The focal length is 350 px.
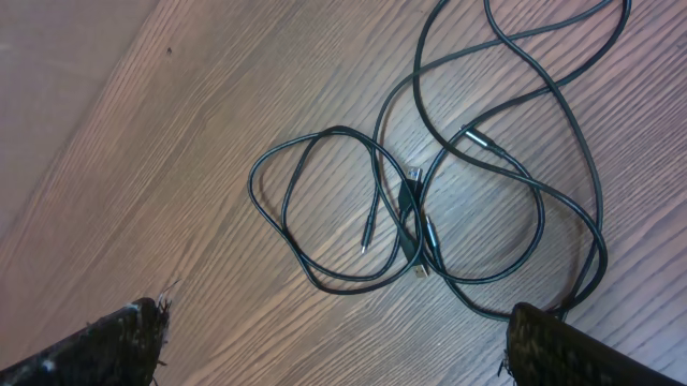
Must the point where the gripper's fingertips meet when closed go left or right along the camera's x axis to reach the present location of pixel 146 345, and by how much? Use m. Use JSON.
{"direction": "left", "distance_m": 0.046}

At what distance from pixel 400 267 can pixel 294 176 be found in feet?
0.466

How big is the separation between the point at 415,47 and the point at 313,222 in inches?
7.76

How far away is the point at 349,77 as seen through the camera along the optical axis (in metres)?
0.348

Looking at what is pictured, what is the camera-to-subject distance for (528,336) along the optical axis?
0.084 meters

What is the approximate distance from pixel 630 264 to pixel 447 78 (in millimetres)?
210

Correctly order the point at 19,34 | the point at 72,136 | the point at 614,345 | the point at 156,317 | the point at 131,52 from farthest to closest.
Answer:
the point at 72,136 > the point at 131,52 > the point at 19,34 > the point at 614,345 > the point at 156,317

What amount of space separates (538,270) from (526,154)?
0.098 meters

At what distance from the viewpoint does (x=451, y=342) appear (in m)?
0.313

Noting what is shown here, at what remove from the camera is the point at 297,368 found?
1.201 feet

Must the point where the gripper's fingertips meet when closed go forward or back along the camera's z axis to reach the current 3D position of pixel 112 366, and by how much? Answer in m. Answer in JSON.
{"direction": "back", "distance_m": 0.023}

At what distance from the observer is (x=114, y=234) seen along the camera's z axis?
46.2cm

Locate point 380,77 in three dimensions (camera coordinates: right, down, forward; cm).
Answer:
(3.9, -11.0, 33.7)

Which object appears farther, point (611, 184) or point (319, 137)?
point (319, 137)

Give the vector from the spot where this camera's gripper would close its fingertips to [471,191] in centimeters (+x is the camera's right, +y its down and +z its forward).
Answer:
(11.7, -3.5, 21.3)

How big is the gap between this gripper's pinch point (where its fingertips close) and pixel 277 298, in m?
0.299

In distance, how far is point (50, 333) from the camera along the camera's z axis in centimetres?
50.7

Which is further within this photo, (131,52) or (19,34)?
(131,52)

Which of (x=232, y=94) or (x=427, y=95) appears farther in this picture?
(x=232, y=94)

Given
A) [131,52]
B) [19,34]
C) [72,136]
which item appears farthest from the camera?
[72,136]

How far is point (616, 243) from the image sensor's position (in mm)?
271

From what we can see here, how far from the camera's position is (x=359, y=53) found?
34.5cm

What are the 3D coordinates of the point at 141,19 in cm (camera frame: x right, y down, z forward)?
(-25.5, -22.0, 44.1)

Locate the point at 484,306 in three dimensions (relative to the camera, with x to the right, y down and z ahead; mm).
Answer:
(126, 101, 304)

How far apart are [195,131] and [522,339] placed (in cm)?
40.9

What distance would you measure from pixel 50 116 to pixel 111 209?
148 millimetres

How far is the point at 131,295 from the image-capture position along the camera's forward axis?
451mm
